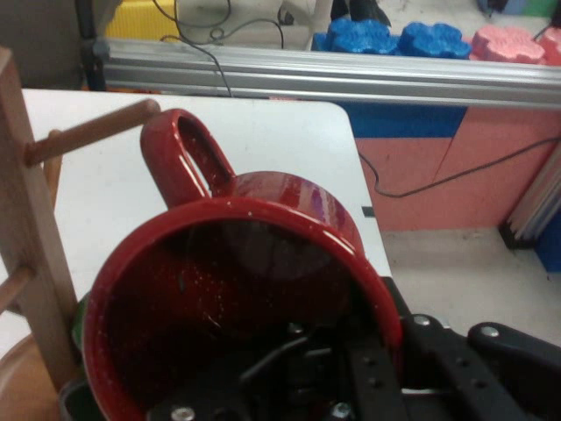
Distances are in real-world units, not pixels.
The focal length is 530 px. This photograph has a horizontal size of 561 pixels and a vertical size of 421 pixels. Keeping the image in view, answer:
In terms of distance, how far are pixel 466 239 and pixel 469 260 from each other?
7.2 centimetres

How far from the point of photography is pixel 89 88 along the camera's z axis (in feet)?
2.603

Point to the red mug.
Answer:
[237, 299]

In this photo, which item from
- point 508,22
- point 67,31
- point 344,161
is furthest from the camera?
point 508,22

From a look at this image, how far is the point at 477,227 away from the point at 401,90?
0.603 meters

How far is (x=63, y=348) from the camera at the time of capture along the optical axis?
0.339 m

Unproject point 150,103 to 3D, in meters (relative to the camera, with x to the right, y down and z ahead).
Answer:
(-0.057, -0.047, 0.233)

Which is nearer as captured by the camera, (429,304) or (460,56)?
(460,56)

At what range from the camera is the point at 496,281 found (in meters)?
1.309

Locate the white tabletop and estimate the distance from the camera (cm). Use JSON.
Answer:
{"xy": [280, 139], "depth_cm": 68.8}

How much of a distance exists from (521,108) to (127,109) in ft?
3.195

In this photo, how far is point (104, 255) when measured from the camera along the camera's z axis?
0.542 meters

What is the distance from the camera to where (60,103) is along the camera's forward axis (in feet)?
2.281

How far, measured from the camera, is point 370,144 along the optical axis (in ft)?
3.694

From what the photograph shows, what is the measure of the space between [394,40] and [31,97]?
26.64 inches

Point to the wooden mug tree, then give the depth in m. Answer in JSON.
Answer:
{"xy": [27, 219], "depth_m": 0.270}

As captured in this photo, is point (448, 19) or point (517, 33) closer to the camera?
point (517, 33)

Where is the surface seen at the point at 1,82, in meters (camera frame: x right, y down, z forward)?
(-0.119, -0.054, 0.227)

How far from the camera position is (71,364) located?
34.9 centimetres

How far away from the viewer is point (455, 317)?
4.015ft
